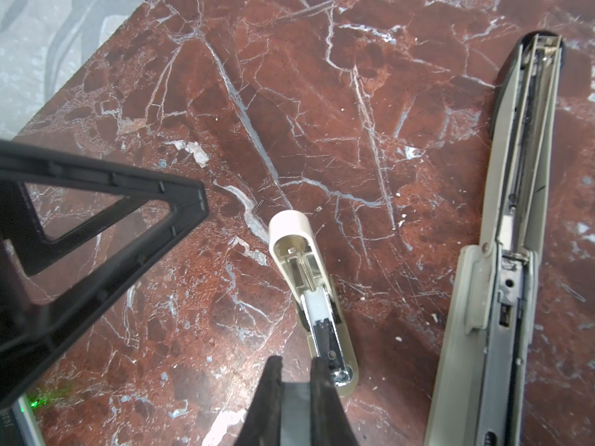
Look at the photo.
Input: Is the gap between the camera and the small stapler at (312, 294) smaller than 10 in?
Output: Yes.
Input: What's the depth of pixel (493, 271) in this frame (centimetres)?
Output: Approximately 13.4 cm.
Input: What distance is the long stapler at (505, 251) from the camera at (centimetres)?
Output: Approximately 13.8 cm.
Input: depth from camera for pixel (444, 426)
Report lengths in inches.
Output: Approximately 5.4 in.
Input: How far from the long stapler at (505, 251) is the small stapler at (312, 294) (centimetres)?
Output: Approximately 10.9 cm.
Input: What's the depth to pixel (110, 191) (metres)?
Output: Approximately 0.079 m.
